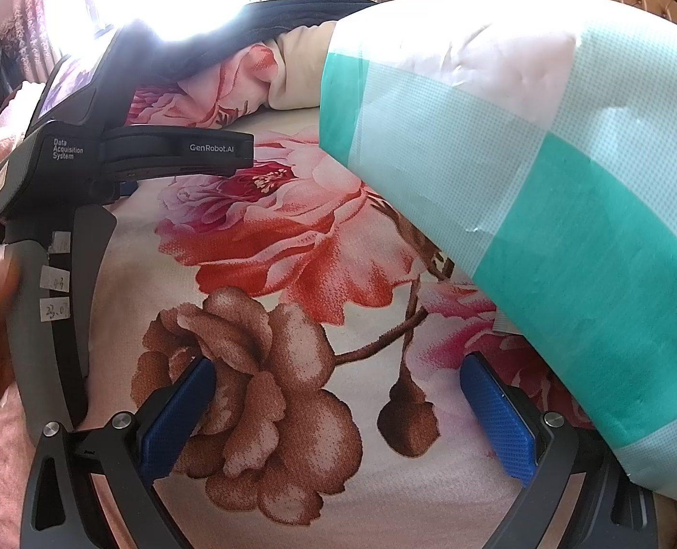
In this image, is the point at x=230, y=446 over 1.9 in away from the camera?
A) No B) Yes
B) Yes
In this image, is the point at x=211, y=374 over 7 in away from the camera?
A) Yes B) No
B) No
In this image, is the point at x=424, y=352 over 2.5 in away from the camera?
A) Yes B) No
A) Yes
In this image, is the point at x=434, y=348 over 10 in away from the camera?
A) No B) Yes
A) No
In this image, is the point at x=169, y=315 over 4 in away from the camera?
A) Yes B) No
A) Yes
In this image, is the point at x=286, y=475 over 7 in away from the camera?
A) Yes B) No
B) No
